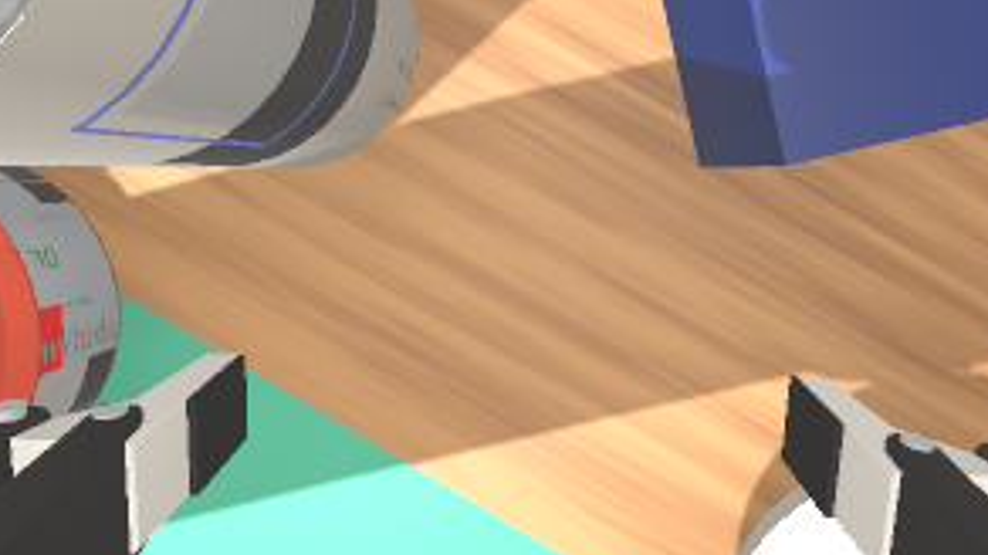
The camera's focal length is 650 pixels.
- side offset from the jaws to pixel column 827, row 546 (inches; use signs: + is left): -3
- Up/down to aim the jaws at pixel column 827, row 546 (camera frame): down
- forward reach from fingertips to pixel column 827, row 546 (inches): 1
